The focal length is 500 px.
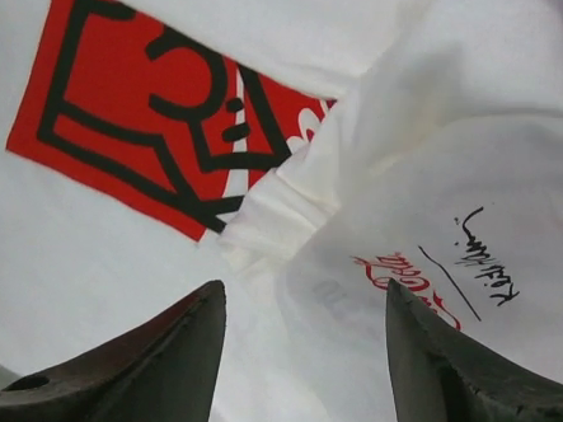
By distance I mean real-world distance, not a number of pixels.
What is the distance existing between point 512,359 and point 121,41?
225mm

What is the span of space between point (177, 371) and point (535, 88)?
0.12 metres

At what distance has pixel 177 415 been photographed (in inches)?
3.99

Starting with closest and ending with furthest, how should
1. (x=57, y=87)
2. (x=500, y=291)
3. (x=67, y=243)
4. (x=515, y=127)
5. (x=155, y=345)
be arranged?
1. (x=155, y=345)
2. (x=515, y=127)
3. (x=500, y=291)
4. (x=57, y=87)
5. (x=67, y=243)

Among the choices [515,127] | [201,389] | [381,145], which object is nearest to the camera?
[201,389]

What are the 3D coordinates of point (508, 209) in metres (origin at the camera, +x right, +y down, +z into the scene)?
(0.083, -0.001, 0.176)

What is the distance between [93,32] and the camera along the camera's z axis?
9.12 inches

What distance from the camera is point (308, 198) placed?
0.23m

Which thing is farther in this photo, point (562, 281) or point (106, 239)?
point (106, 239)

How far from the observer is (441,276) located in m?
0.19

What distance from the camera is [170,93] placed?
233 mm

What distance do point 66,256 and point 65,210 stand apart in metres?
0.02

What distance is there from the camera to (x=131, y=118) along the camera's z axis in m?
0.24

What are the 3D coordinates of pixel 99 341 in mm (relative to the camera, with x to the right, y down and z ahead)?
(-98, 70, 273)

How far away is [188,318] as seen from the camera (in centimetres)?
11.2

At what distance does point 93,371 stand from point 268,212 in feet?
0.51

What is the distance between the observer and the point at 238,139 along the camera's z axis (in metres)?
0.23

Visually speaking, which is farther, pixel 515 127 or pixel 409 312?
pixel 515 127

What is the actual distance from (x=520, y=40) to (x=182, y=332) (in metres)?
0.11

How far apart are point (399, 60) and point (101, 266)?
0.19 metres

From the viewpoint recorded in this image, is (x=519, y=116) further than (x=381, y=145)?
No

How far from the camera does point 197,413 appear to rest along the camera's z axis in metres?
0.12

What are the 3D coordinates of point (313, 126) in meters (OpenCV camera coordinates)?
(0.015, -0.038, 0.227)
